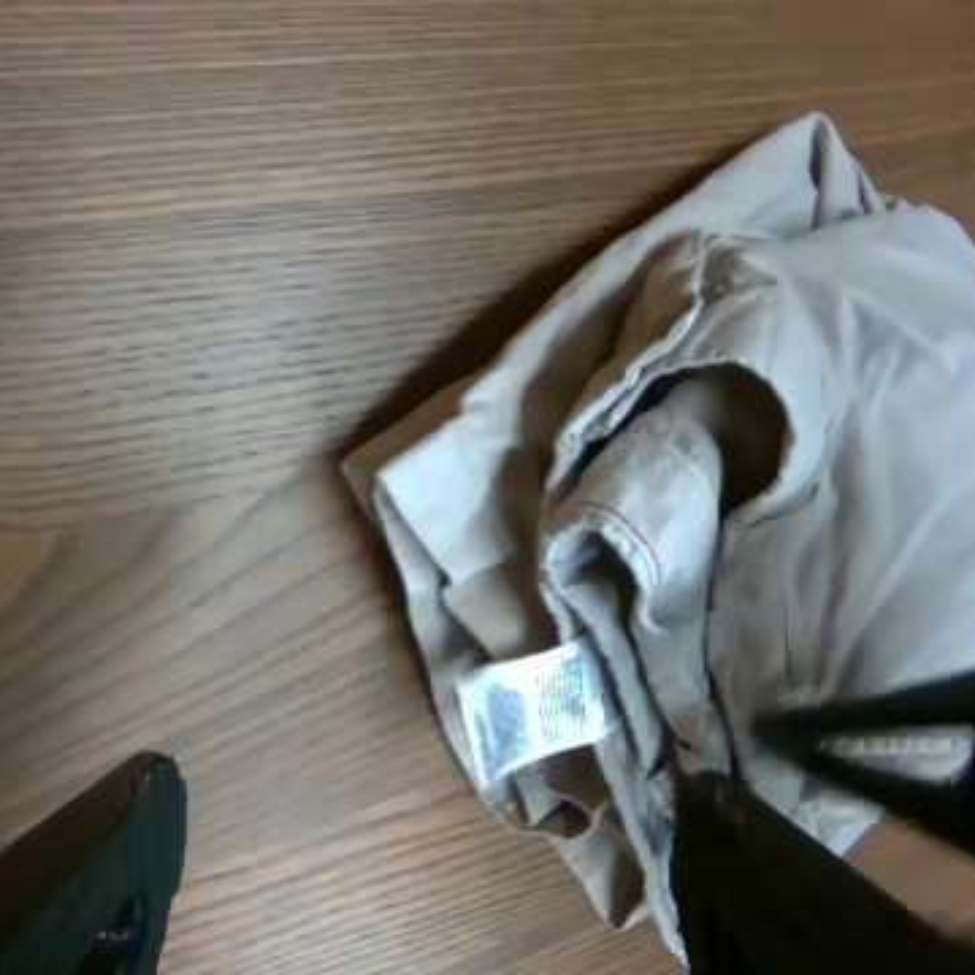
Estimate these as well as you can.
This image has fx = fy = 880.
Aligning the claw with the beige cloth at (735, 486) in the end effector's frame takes 0.099 meters right and 0.053 meters down.
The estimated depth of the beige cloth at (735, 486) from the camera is 0.287 meters.
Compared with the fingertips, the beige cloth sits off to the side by 0.099 meters right.
